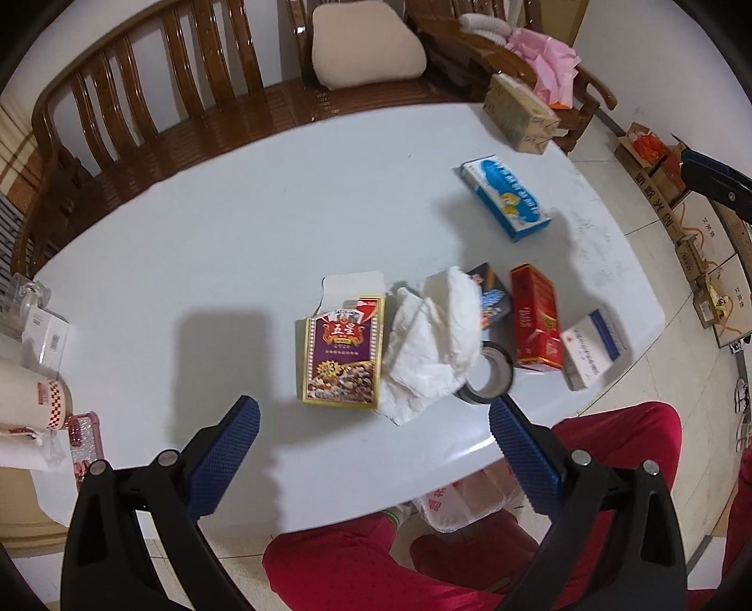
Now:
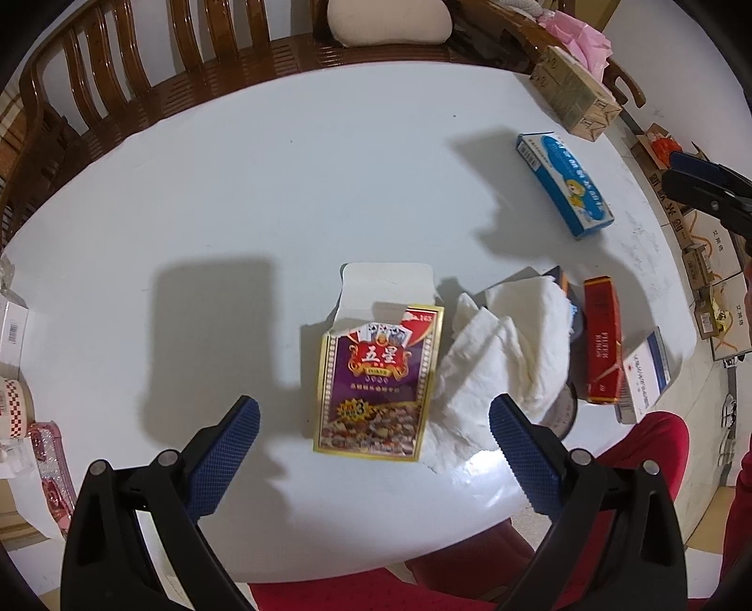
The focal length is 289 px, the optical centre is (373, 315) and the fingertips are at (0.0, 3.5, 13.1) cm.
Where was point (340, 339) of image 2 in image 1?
[317, 320]
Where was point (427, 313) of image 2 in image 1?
[372, 300]
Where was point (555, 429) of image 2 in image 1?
[496, 390]
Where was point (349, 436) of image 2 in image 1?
[326, 388]
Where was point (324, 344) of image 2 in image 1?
[307, 325]
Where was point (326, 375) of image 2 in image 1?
[309, 345]
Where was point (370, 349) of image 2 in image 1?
[336, 326]
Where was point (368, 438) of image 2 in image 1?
[339, 390]
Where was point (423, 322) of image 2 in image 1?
[370, 306]
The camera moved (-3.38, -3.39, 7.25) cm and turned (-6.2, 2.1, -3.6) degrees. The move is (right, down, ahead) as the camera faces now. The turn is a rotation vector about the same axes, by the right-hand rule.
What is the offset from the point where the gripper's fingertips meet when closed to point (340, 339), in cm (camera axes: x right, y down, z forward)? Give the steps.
In image 1: (317, 320)
Lens distortion: small
Corrected for the turn = (317, 320) rotated by (6.2, -2.1, 3.6) degrees = (306, 285)
Disparity in y = 285 - 339 = -54 px
Pixels from centre = 285 - 315 = -30 px
Depth = (focal length * move down - pixels from centre * move ahead) / disparity = (289 * (-3.39) - (-30) * 7.25) / (-54) = (-979.71 - (-217.5)) / (-54) = -762.21 / (-54) = 14.1 cm
Right of the camera = (x - centre x) * depth / focal length = (340 - 373) * 14.1 / 289 = -1.6 cm
Down from the camera = (y - centre y) * depth / focal length = (339 - 315) * 14.1 / 289 = 1.2 cm
Offset = (right, down, depth) - fingertips = (-1.6, 1.2, 14.1) - (0.0, 3.5, 13.1) = (-1.6, -2.3, 1.0) cm
Between the fingers? no
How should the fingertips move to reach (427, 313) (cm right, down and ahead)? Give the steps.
In image 1: (372, 300)
Lens distortion: small
Corrected for the turn = (372, 300) rotated by (6.2, -2.1, 3.6) degrees = (363, 268)
Disparity in x = 363 - 427 = -64 px
Pixels from centre = 363 - 373 = -10 px
Depth = (focal length * move right - pixels from centre * move ahead) / disparity = (289 * (-3.38) - (-10) * 7.25) / (-64) = (-976.82 - (-72.5)) / (-64) = -904.32 / (-64) = 14.1 cm
Right of the camera = (x - centre x) * depth / focal length = (427 - 373) * 14.1 / 289 = 2.6 cm
Down from the camera = (y - centre y) * depth / focal length = (313 - 315) * 14.1 / 289 = -0.1 cm
Offset = (right, down, depth) - fingertips = (2.6, -0.1, 14.1) - (0.0, 3.5, 13.1) = (2.6, -3.6, 1.0) cm
Between the fingers? no
